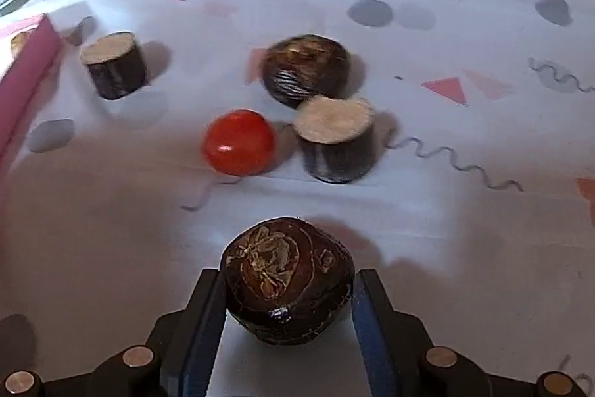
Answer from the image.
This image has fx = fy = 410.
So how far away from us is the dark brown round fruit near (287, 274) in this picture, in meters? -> I'd say 0.118 m.
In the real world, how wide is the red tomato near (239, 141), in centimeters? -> 3.0 cm wide.
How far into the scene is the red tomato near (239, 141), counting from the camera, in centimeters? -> It's roughly 16.6 cm from the lens.
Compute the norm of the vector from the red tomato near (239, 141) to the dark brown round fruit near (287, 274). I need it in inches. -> It comes to 2.7 in.
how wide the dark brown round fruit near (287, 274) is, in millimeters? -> That'd be about 40 mm.
